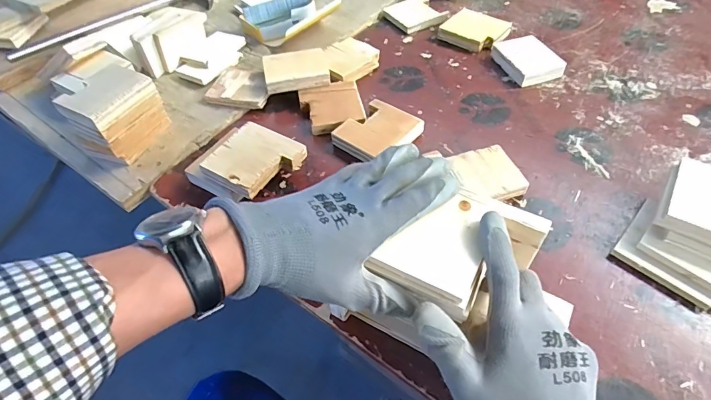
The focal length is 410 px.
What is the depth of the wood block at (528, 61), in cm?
61.7
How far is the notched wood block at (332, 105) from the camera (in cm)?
57.8
